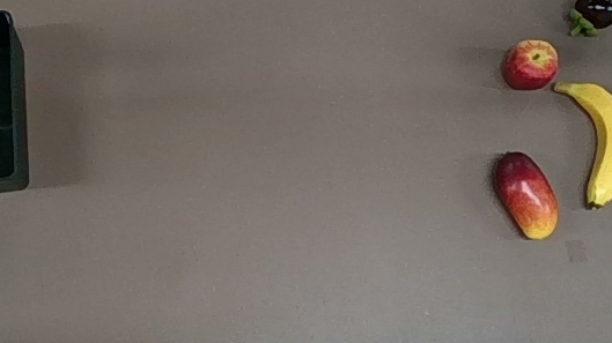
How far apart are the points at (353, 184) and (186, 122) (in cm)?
25.5
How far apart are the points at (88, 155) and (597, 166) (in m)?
0.726
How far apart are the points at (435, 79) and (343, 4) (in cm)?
18.1
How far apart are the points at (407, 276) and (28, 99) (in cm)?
59.7
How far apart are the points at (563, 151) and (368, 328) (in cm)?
38.7
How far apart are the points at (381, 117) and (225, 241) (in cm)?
29.3
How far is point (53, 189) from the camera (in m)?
1.069
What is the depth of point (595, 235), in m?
1.052
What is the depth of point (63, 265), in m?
1.038
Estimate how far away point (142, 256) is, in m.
1.041
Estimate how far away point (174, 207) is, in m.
1.065
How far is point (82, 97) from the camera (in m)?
1.118
